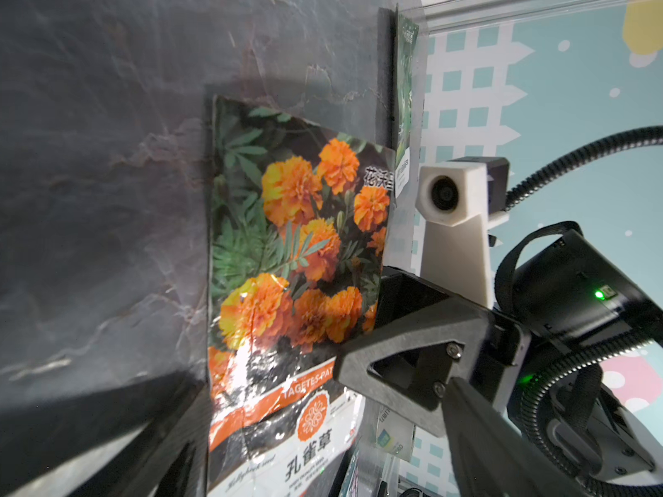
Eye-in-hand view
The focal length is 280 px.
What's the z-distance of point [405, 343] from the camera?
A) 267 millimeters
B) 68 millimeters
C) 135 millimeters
C
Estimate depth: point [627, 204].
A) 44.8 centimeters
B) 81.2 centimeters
A
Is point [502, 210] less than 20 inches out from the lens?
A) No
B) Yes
B
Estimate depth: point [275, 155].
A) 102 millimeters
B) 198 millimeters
A
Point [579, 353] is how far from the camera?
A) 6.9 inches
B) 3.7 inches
A
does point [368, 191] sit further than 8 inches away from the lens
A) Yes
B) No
B
